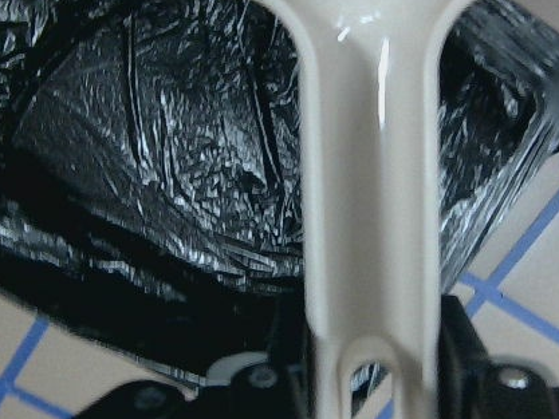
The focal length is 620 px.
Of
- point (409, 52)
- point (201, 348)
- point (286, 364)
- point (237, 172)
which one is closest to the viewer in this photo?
point (286, 364)

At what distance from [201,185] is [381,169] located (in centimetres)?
25.6

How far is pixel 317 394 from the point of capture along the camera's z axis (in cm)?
14.3

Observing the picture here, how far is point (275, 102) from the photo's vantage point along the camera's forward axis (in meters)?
0.37

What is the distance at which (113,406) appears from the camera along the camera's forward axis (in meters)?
0.10

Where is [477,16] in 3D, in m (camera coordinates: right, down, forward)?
(0.114, -0.111, 0.347)

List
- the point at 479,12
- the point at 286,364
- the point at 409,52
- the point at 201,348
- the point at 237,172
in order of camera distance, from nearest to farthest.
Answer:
1. the point at 286,364
2. the point at 409,52
3. the point at 479,12
4. the point at 237,172
5. the point at 201,348

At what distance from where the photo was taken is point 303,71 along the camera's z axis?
13.9cm

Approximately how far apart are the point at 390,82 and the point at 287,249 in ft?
0.86

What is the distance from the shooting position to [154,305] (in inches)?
15.86

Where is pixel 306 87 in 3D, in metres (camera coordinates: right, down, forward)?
(0.006, -0.027, 0.139)

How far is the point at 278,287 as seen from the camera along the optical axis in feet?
1.30

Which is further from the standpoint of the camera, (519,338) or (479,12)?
(519,338)

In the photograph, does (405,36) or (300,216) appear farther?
(300,216)

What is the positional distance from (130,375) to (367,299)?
32.4 centimetres

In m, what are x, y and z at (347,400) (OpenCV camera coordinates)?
(0.016, 0.045, 0.146)

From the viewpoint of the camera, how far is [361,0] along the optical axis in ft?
0.45

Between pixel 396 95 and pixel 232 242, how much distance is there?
10.44 inches

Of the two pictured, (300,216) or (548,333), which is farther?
(548,333)

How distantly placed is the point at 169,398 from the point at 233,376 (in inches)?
0.51

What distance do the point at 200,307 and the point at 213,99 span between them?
132 mm

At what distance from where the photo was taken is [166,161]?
0.38 meters

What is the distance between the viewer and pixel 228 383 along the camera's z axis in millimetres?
110
